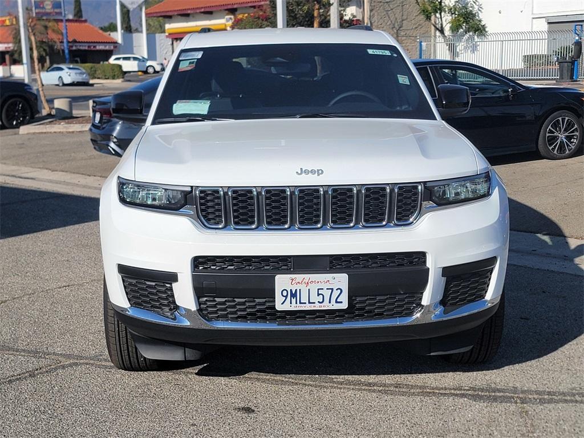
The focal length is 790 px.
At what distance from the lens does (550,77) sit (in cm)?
2420

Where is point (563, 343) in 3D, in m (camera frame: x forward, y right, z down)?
(4.66, 1.60, 0.73)

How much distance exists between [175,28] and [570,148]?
52.7 metres

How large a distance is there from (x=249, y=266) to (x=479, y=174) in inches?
47.4

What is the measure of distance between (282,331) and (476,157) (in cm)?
130

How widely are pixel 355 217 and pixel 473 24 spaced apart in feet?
100

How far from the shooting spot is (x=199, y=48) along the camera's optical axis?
17.8 feet

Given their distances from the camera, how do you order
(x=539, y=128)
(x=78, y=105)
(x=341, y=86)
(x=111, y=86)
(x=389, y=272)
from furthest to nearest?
(x=111, y=86) > (x=78, y=105) > (x=539, y=128) > (x=341, y=86) > (x=389, y=272)

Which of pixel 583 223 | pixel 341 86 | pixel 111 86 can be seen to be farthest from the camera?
pixel 111 86

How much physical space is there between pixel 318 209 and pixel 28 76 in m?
22.4

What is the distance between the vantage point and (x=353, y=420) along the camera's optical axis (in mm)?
3695

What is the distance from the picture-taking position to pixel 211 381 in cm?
418

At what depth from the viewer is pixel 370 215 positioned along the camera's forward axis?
363cm

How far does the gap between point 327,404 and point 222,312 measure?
0.73 metres

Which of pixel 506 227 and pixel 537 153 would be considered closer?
pixel 506 227

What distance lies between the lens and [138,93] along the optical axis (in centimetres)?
531

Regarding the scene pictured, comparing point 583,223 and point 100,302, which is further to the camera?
point 583,223

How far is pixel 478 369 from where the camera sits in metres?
4.27

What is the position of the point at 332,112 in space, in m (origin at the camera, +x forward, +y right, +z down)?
(4.88, 0.25, -0.66)

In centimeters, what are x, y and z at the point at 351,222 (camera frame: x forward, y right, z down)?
(362, 27, 2)

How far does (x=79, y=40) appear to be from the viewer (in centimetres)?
7256

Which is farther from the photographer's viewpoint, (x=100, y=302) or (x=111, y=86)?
(x=111, y=86)

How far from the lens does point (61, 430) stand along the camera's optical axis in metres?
3.66
